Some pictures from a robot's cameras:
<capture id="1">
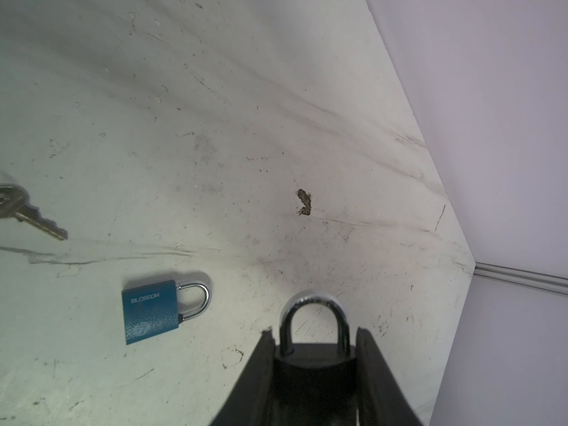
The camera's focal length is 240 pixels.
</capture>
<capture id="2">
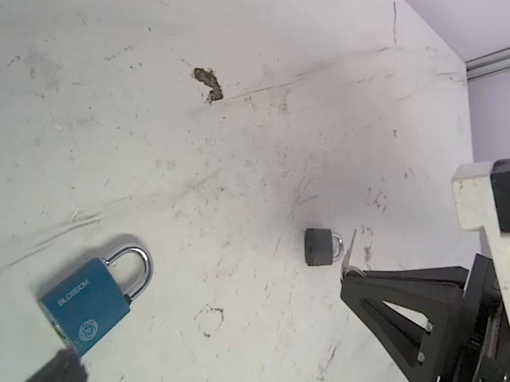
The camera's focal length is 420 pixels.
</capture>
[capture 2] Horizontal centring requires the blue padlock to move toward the right.
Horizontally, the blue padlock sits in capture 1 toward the left.
